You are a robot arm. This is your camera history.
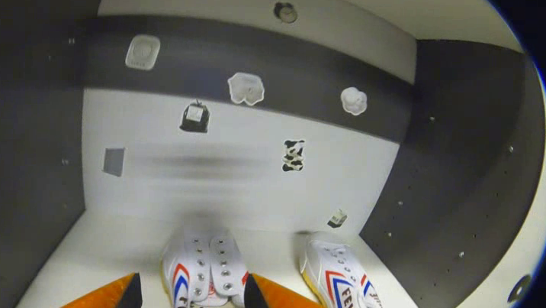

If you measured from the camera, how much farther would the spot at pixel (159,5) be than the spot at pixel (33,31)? I'd say 10.0 cm.
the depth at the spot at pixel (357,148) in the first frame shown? Somewhere near 32.8 cm.
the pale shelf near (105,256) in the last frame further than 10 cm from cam Yes
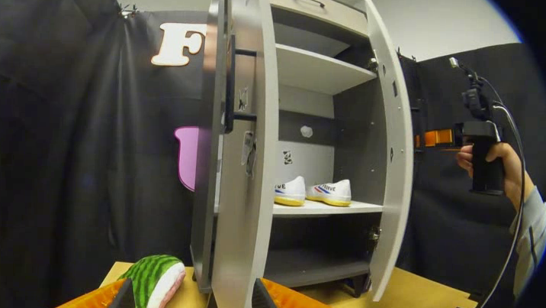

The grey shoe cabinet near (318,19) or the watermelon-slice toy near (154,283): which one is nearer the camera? It's the watermelon-slice toy.
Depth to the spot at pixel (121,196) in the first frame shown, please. It's 26.1 cm away.
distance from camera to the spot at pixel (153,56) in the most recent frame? It's roughly 88.8 cm from the lens.
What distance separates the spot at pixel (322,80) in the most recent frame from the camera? Approximately 76.5 cm.
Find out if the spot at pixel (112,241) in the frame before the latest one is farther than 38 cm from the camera No
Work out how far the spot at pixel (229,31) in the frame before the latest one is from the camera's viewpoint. It's roughly 23.0 cm from the lens.
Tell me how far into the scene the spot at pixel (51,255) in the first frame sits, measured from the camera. It's 16.0 cm away.
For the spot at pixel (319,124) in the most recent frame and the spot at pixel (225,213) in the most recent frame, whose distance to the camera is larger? The spot at pixel (319,124) in the most recent frame, it's more distant.
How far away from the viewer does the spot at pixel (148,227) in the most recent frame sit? It's 83.6 cm away.
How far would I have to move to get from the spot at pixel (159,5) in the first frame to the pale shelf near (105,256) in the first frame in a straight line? About 32.6 cm, straight-line.
